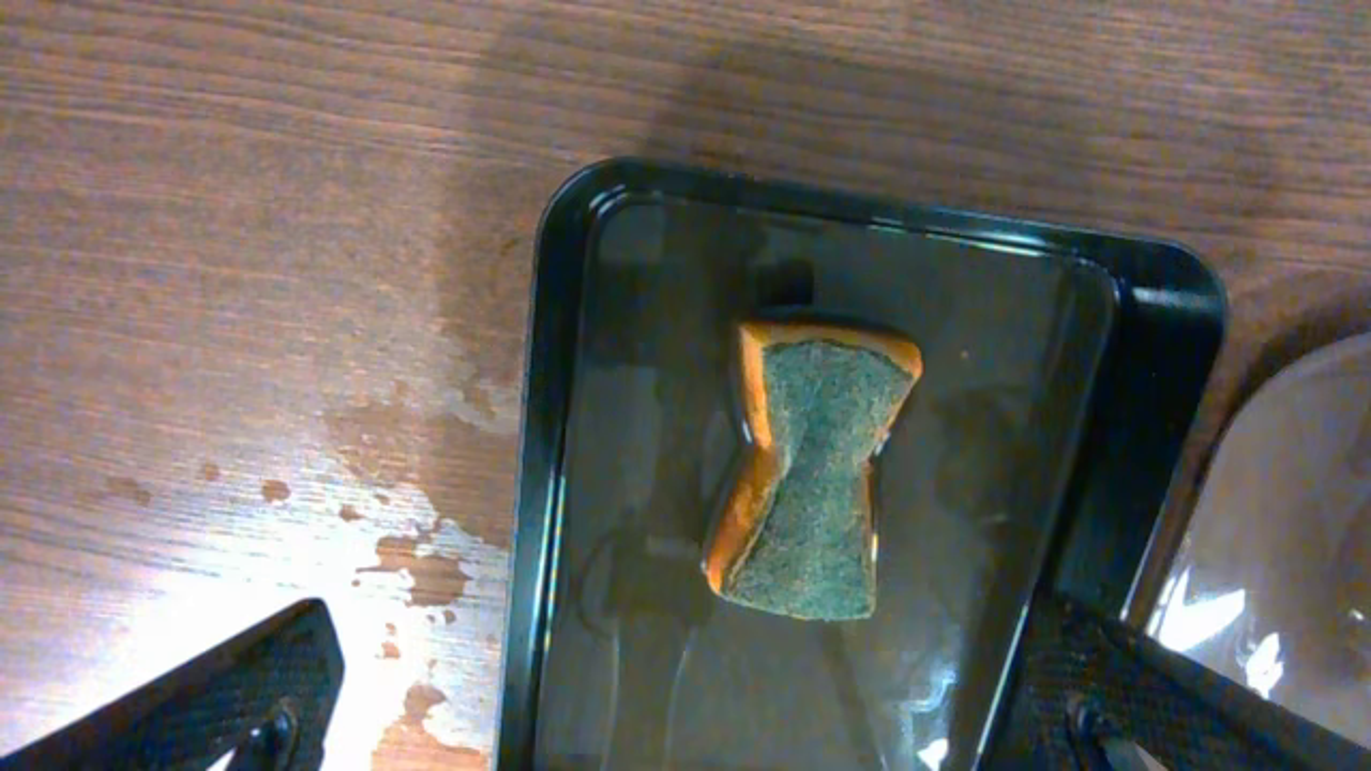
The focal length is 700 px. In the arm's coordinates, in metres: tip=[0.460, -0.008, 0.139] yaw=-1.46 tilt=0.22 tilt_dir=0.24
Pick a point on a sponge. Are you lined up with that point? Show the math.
Sponge: pixel (830, 375)
Where the gripper would land: (698, 387)
Offset right in the image ~ 0.040 m
Offset up in the image ~ 0.012 m
Image right, in the arm's axes = (cos(yaw), sin(yaw)) = (cos(-1.46), sin(-1.46)) = (0.111, -0.994)
Image up, in the arm's axes = (-sin(yaw), cos(yaw)) = (0.994, 0.111)
Move = offset right * image right + offset up * image up = 0.040 * (0.111, -0.994) + 0.012 * (0.994, 0.111) = (0.016, -0.038) m
Goal = tip + move = (0.460, -0.008) + (0.016, -0.038) = (0.476, -0.046) m
Length of the move = sqrt(0.016**2 + (-0.038)**2) = 0.041 m
Lined up (within 0.02 m)? 0.041 >= 0.02, so no
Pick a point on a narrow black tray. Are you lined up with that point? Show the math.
Narrow black tray: pixel (1063, 320)
Where the gripper would land: (698, 387)
Offset right in the image ~ 0.120 m
Offset up in the image ~ 0.026 m
Image right, in the arm's axes = (cos(yaw), sin(yaw)) = (cos(-1.46), sin(-1.46)) = (0.111, -0.994)
Image up, in the arm's axes = (-sin(yaw), cos(yaw)) = (0.994, 0.111)
Move = offset right * image right + offset up * image up = 0.120 * (0.111, -0.994) + 0.026 * (0.994, 0.111) = (0.039, -0.116) m
Goal = tip + move = (0.460, -0.008) + (0.039, -0.116) = (0.499, -0.124) m
Length of the move = sqrt(0.039**2 + (-0.116)**2) = 0.122 m
Lined up (within 0.02 m)? 0.122 >= 0.02, so no
